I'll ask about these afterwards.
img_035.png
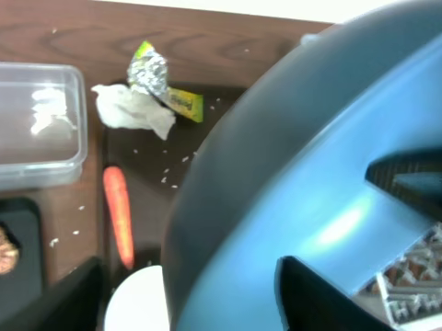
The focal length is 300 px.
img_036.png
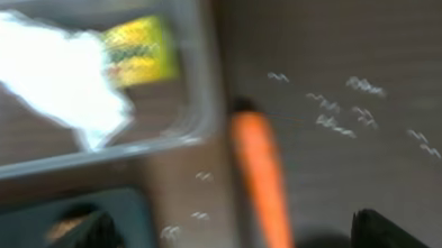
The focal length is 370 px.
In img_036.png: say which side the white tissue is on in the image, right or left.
left
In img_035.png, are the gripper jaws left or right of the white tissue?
right
